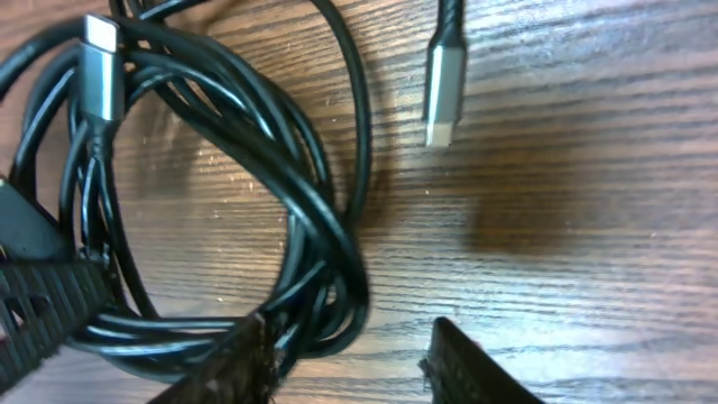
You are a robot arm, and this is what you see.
Which way is the small plug @ <442, 91> from the hand, and how far along each of the hand's axes in centimetres? Answer in JSON. Count right and down and forward as positive.
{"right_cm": 2.6, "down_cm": -5.5, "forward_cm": 4.3}
